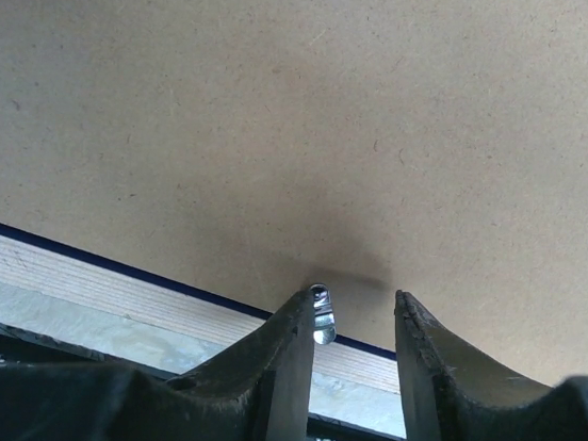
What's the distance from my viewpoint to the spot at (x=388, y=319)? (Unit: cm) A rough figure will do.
Maybe 17 cm.
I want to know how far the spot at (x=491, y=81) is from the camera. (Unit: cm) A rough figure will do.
Maybe 13 cm.
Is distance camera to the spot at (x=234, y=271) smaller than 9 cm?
No
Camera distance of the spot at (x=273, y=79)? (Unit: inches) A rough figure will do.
It's 5 in away.
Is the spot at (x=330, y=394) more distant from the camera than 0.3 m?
No
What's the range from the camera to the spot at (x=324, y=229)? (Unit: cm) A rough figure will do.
It's about 15 cm away.
